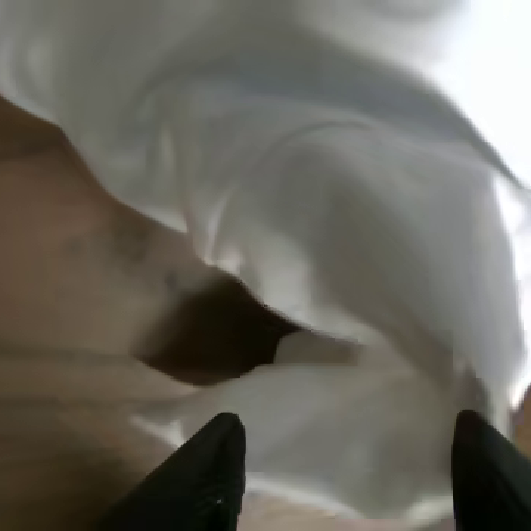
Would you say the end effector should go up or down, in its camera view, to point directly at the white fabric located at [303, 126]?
up

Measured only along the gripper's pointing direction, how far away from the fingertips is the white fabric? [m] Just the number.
0.075

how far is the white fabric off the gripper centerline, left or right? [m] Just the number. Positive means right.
-0.010

